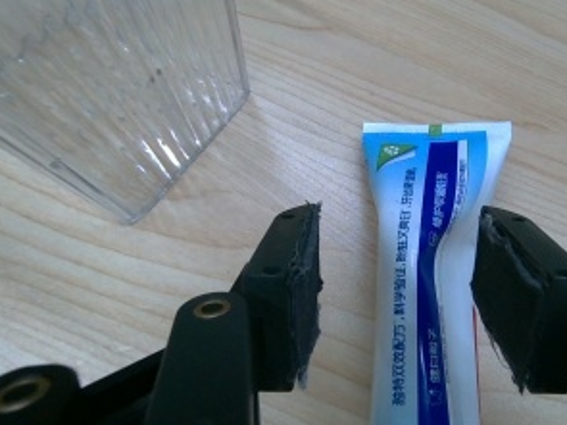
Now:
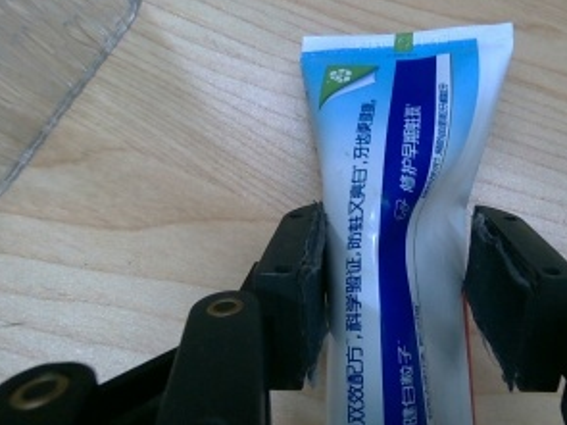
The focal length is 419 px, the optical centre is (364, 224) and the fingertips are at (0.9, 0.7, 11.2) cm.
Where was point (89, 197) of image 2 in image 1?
[203, 223]
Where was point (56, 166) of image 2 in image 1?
[182, 200]
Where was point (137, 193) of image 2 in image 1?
[236, 222]
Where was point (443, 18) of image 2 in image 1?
[462, 115]
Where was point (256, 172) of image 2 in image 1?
[323, 214]
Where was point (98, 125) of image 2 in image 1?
[214, 174]
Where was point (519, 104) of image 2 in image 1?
[517, 178]
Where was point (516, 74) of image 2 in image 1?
[515, 156]
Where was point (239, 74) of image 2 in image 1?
[315, 145]
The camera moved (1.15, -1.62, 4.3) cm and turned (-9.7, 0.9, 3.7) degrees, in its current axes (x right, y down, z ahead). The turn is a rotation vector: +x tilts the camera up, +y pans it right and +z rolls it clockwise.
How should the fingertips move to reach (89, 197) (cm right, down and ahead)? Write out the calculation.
In image 1: (203, 223)
Lens distortion: small
Corrected for the turn = (203, 223) rotated by (9.7, -0.9, -3.7) degrees = (191, 162)
Disparity in x = 191 − 89 = 102 px
Pixels from centre = 191 − 364 = -173 px
Depth = (focal length × move right − pixels from centre × move ahead) ÷ disparity = (419 × 1.15 − (-173) × 4.3) ÷ 102 = (481.85 − (-743.9)) ÷ 102 = 1225.75 ÷ 102 = 12.0 cm
Right of the camera = (x − centre x) × depth ÷ focal length = (89 − 364) × 12.0 ÷ 419 = -7.9 cm
Down from the camera = (y − centre y) × depth ÷ focal length = (197 − 224) × 12.0 ÷ 419 = -0.8 cm
Offset = (right, down, depth) − fingertips = (-7.9, -0.8, 12.0) − (0.9, 0.7, 11.2) = (-8.8, -1.5, 0.8) cm
Is that point where the fingertips would close? no
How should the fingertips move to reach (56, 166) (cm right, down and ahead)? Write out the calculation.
In image 1: (182, 200)
Lens distortion: small
Corrected for the turn = (182, 200) rotated by (9.7, -0.9, -3.7) degrees = (166, 140)
Disparity in x = 166 − 56 = 110 px
Pixels from centre = 166 − 364 = -198 px
Depth = (focal length × move right − pixels from centre × move ahead) ÷ disparity = (419 × 1.15 − (-198) × 4.3) ÷ 110 = (481.85 − (-851.4)) ÷ 110 = 1333.25 ÷ 110 = 12.1 cm
Right of the camera = (x − centre x) × depth ÷ focal length = (56 − 364) × 12.1 ÷ 419 = -8.9 cm
Down from the camera = (y − centre y) × depth ÷ focal length = (166 − 224) × 12.1 ÷ 419 = -1.7 cm
Offset = (right, down, depth) − fingertips = (-8.9, -1.7, 12.1) − (0.9, 0.7, 11.2) = (-9.8, -2.4, 0.9) cm
Is that point where the fingertips would close? no
